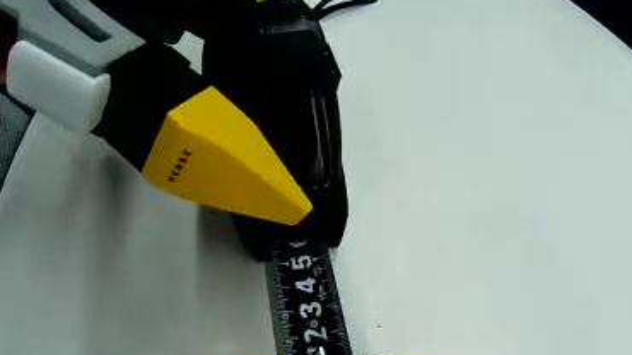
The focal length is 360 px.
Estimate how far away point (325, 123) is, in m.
0.12
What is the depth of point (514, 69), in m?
0.23
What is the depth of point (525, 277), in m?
0.14
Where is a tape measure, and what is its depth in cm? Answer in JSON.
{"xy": [313, 342], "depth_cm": 11.4}
